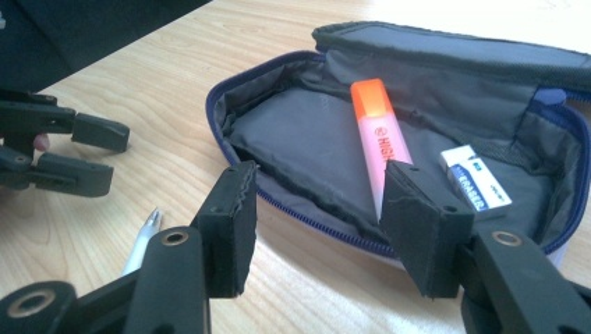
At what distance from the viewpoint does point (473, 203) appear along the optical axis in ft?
0.499

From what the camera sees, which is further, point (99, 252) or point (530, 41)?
point (530, 41)

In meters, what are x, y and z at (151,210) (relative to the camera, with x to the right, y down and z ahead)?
(-0.100, 0.031, 0.210)

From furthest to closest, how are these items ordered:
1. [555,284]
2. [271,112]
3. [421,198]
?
[271,112] → [421,198] → [555,284]

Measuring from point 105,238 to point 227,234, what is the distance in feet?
0.571

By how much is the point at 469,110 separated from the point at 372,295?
0.437 ft

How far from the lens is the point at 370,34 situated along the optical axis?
27.4 cm

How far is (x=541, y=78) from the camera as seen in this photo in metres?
0.166

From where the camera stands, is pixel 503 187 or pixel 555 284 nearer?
pixel 555 284

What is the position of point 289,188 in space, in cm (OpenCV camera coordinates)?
(-0.3, 1.3, 18.3)

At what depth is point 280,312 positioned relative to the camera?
0.150 m

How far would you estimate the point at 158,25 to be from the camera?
1080mm

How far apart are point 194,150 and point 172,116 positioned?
6.4cm

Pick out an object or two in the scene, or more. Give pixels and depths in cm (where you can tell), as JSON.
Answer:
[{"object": "white eraser", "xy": [478, 178], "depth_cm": 16.0}, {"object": "orange highlighter", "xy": [375, 142], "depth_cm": 18.1}, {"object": "silver pen", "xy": [142, 241]}, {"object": "open grey pencil case", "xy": [293, 131], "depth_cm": 22.6}]

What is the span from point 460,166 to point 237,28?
1.115ft

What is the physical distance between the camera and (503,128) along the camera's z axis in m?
0.184

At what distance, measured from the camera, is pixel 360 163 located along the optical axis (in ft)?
0.643

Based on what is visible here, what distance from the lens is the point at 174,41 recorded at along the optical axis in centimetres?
41.0
